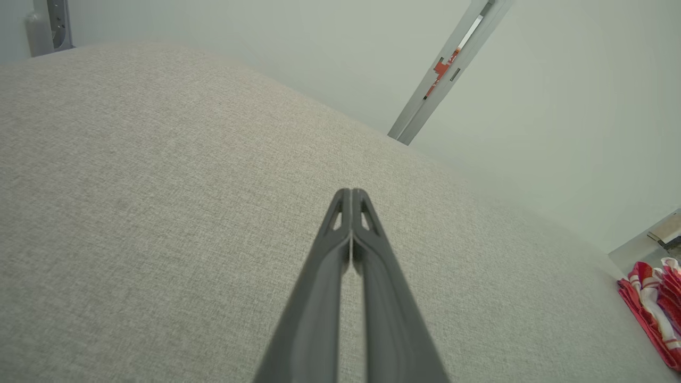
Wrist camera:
Find the depth of the spot at (163, 242). (Unit: cm) Digits only. 16.6
Find the depth of the spot at (514, 168). (Unit: cm) Digits only. 80.1
Find the depth of the spot at (130, 364). (Unit: cm) Digits only. 12.4
Find the depth of the spot at (276, 59). (Unit: cm) Digits only. 69.1
Find the depth of the spot at (340, 66). (Unit: cm) Digits only. 68.5
Find the depth of the spot at (204, 229). (Unit: cm) Digits only. 18.4
